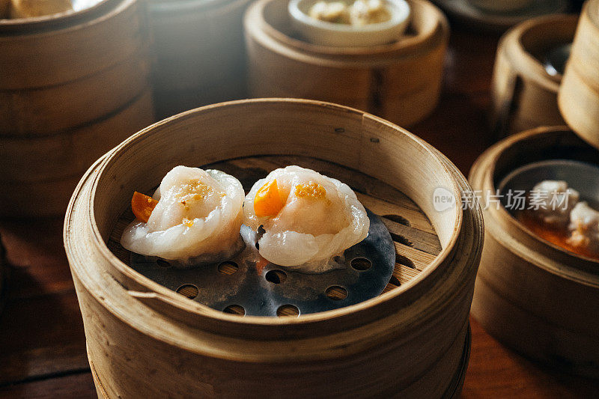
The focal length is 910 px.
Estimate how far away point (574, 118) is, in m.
0.529
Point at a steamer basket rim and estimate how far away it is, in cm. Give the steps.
Pixel: (262, 320)
Edges: (67, 236), (460, 230)
Size in pixels = sqrt((460 - 67)^2 + (236 - 230)^2) = 393 px
Physical size ≈ 14.1 cm
Depth = focal length * physical size / size in pixels = 910 * 14.1 / 393 = 32.6 cm
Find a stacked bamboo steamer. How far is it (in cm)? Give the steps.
Pixel: (274, 347)
Edges: (70, 263), (475, 275)
Size in pixels = sqrt((475 - 70)^2 + (275 - 263)^2) = 405 px
Physical size ≈ 15.3 cm
Depth = focal length * physical size / size in pixels = 910 * 15.3 / 405 = 34.4 cm
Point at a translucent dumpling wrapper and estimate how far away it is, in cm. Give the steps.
Pixel: (191, 218)
Edges: (126, 248), (243, 193)
Size in pixels = sqrt((243 - 126)^2 + (248 - 193)^2) = 129 px
Physical size ≈ 5.5 cm
Depth = focal length * physical size / size in pixels = 910 * 5.5 / 129 = 38.8 cm
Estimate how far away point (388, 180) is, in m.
0.438
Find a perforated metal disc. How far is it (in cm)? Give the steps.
Pixel: (281, 281)
Edges: (133, 268), (391, 272)
Size in pixels = sqrt((391 - 133)^2 + (272 - 268)^2) = 258 px
Physical size ≈ 10.9 cm
Depth = focal length * physical size / size in pixels = 910 * 10.9 / 258 = 38.4 cm
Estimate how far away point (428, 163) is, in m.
0.398
